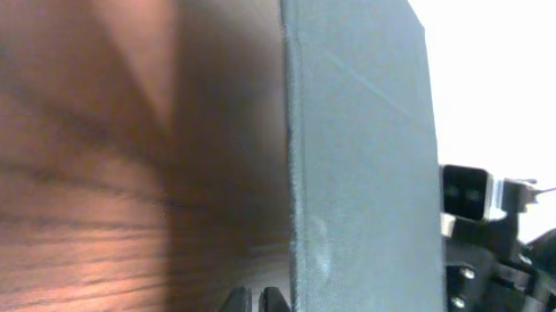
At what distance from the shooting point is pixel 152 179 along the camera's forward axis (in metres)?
0.144

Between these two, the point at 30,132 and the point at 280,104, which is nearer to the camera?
the point at 30,132

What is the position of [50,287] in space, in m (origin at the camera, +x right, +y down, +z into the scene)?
(-0.071, 0.041, 0.109)

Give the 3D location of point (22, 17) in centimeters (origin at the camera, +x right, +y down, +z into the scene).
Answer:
(-7.3, -4.0, 10.2)

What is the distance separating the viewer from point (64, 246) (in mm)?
113

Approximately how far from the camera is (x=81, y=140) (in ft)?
0.388

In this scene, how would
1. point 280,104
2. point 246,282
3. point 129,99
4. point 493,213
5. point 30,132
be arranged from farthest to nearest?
point 493,213, point 280,104, point 246,282, point 129,99, point 30,132

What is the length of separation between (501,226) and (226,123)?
0.230m

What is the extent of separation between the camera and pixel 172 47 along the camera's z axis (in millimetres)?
153

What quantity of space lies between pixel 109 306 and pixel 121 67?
8.7 centimetres

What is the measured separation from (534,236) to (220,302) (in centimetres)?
27.7

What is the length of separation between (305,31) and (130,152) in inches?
2.98

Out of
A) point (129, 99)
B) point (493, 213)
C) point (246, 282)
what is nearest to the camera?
point (129, 99)

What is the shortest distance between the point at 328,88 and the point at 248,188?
90mm

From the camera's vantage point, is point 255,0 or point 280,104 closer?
point 255,0

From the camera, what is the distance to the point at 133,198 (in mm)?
137

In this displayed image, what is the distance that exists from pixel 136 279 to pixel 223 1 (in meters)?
0.134

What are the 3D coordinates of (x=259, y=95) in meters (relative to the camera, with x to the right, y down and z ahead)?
(-0.011, -0.034, 0.210)

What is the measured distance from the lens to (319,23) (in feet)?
0.420

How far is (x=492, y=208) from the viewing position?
0.932 ft

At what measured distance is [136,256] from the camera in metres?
0.138

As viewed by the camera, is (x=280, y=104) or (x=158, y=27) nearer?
(x=158, y=27)

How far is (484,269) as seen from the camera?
0.270 metres
